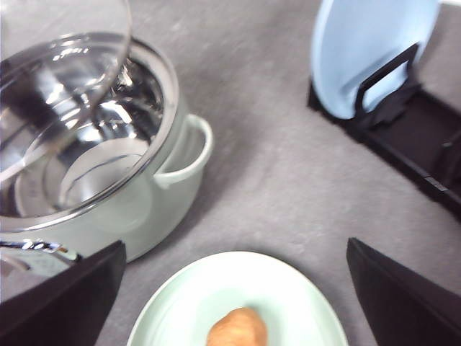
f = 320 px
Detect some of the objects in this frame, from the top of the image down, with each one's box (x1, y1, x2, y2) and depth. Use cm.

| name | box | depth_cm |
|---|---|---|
| light blue plate | [311, 0, 439, 119] | 37.5 |
| glass lid | [0, 0, 131, 184] | 36.5 |
| black dish rack | [308, 44, 461, 221] | 40.9 |
| light green plate | [127, 252, 348, 346] | 32.8 |
| brown round food | [207, 308, 267, 346] | 27.3 |

